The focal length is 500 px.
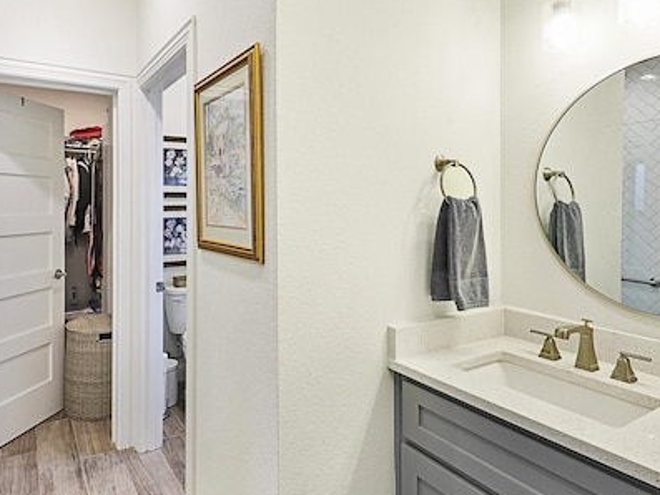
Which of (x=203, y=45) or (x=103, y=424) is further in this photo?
(x=103, y=424)

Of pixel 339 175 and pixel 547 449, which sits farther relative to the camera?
pixel 339 175

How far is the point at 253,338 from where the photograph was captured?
148 centimetres

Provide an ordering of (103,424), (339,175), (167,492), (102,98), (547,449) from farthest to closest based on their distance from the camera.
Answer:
1. (102,98)
2. (103,424)
3. (167,492)
4. (339,175)
5. (547,449)

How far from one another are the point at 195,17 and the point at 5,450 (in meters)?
2.60

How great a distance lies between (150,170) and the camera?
270cm

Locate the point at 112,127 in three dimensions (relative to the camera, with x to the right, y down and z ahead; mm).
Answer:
(-1321, -731, 2864)

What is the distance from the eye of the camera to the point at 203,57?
175 cm

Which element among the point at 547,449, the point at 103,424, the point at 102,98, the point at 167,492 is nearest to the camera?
the point at 547,449

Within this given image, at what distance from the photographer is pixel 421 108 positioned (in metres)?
1.60

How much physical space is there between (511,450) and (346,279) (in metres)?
0.58

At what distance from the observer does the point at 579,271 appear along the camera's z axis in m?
1.67

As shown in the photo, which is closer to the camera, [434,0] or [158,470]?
[434,0]

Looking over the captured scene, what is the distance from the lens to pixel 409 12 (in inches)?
60.6

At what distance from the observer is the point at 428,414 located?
4.87 ft

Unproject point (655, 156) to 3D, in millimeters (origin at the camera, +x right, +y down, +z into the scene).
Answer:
(946, -272, 1506)

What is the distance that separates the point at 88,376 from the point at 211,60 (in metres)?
2.36

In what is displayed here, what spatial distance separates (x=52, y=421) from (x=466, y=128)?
308 centimetres

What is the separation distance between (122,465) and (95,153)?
2829 millimetres

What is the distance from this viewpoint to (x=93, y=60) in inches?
101

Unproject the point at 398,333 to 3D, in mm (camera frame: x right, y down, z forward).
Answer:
(200, 252, 1557)

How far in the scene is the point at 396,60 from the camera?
4.98ft

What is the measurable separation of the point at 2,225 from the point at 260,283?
2.12 meters
